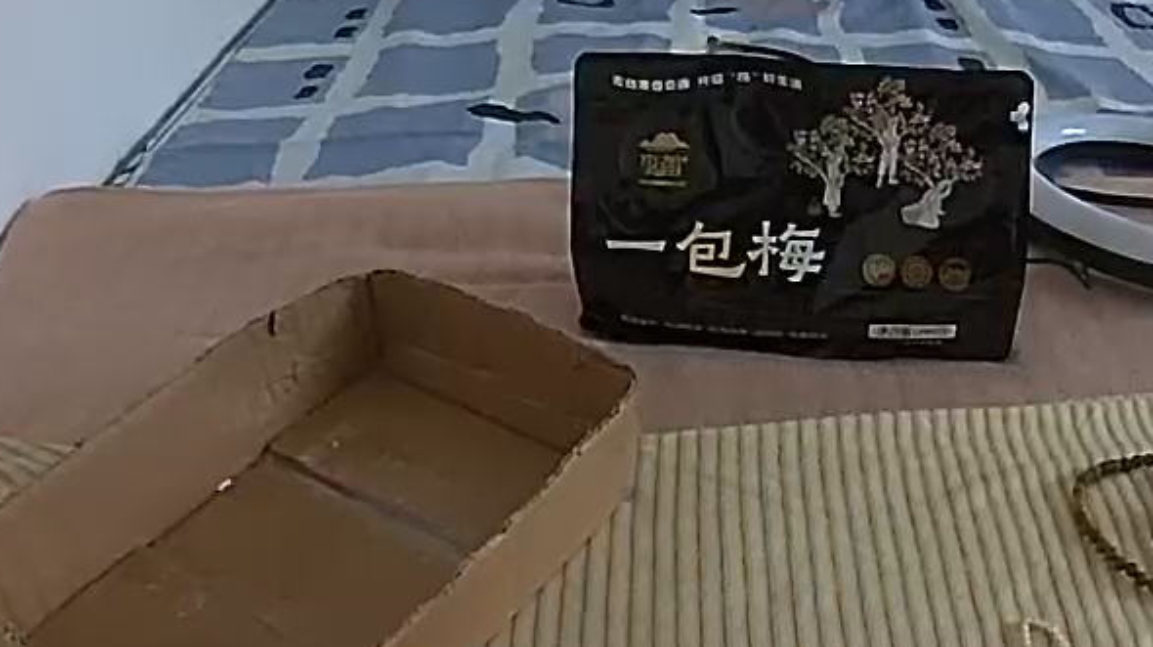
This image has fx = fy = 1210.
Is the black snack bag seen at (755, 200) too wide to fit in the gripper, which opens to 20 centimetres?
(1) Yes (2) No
2
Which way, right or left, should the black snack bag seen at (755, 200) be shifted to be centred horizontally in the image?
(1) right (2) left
2
